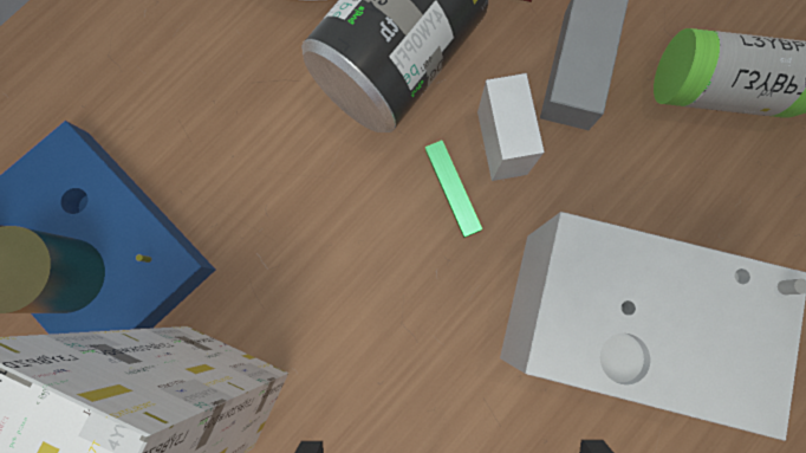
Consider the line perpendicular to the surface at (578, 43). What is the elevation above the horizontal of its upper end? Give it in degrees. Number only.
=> 90
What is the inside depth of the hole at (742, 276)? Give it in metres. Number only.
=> 0.008
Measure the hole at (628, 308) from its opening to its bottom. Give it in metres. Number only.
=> 0.014
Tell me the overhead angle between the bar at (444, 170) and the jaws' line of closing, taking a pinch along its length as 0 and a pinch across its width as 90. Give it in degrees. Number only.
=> 67
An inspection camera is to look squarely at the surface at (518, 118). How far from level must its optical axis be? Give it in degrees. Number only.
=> 90
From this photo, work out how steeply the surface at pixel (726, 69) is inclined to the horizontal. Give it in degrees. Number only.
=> 31
